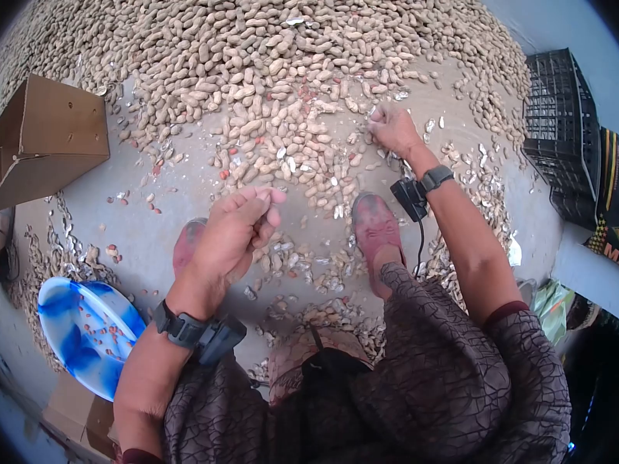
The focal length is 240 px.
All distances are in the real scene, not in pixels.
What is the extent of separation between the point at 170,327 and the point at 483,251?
365 millimetres

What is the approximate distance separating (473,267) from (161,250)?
1.796 ft

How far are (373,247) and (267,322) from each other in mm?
285

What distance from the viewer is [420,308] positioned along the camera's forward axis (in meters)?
0.21

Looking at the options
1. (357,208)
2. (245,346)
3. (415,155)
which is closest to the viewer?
(415,155)

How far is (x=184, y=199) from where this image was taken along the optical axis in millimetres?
409

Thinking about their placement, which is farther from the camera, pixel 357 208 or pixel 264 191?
pixel 357 208

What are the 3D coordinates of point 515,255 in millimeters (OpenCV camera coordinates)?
(686, 78, 567)

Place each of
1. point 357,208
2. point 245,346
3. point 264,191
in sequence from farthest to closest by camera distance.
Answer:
1. point 245,346
2. point 357,208
3. point 264,191

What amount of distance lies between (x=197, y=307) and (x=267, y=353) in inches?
15.77

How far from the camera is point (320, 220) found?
1.546 feet

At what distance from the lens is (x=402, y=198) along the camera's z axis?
0.35 meters

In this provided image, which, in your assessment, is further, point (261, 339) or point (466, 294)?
point (261, 339)

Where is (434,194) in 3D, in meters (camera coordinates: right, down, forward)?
(0.178, -0.054, 0.304)

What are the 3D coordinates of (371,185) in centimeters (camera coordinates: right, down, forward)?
(12.7, -9.5, 46.7)

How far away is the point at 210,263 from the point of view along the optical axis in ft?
0.68

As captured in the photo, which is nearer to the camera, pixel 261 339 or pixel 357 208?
pixel 357 208

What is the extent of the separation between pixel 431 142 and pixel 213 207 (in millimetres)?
475

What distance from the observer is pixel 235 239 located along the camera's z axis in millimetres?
215

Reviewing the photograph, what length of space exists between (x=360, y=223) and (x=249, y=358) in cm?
41.8

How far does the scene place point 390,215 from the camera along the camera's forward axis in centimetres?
45.6

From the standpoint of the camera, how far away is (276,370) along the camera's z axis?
444 millimetres

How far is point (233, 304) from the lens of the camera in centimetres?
47.2
